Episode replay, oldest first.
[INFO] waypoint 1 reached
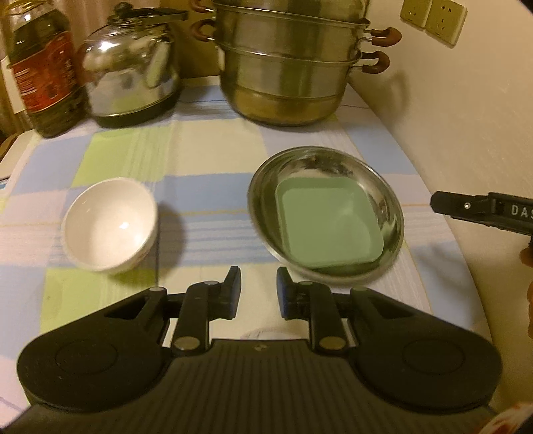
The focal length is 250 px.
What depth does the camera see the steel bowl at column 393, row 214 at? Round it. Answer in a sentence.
The picture puts the steel bowl at column 393, row 214 at a depth of 31 centimeters.
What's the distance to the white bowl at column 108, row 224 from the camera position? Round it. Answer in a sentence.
From where the picture was taken, the white bowl at column 108, row 224 is about 28 centimeters away.
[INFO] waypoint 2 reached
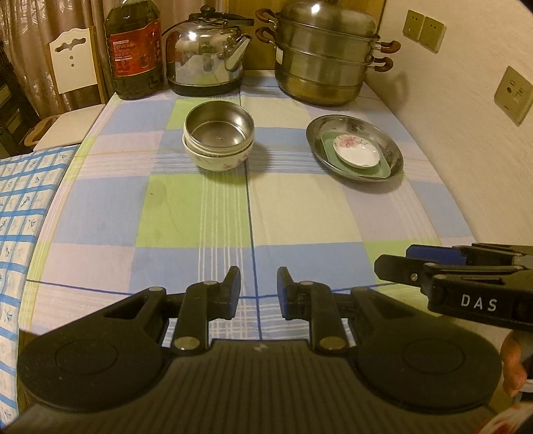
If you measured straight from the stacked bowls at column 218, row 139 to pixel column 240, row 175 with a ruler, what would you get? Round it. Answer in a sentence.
Between the stacked bowls at column 218, row 139 and pixel column 240, row 175, the distance is 8 centimeters.
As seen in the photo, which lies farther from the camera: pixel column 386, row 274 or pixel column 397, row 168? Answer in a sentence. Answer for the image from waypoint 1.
Of the two, pixel column 386, row 274 and pixel column 397, row 168, the farther is pixel column 397, row 168.
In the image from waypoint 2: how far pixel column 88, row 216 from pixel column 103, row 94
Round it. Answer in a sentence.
Taking depth into account, pixel column 88, row 216 and pixel column 103, row 94 are 133 centimeters apart.
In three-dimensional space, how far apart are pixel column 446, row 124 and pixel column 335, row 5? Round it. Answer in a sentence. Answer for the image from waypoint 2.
The actual distance between pixel column 446, row 124 and pixel column 335, row 5 is close to 40 centimeters.
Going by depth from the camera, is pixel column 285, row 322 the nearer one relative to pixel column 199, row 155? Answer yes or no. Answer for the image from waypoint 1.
yes
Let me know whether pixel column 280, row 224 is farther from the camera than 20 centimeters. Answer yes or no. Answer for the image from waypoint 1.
yes
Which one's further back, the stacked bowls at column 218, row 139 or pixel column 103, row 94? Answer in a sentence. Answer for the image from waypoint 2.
Between the stacked bowls at column 218, row 139 and pixel column 103, row 94, the object deeper in the scene is pixel column 103, row 94.
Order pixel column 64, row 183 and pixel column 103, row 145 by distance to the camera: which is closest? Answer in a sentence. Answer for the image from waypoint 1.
Out of pixel column 64, row 183 and pixel column 103, row 145, closest to the camera is pixel column 64, row 183.
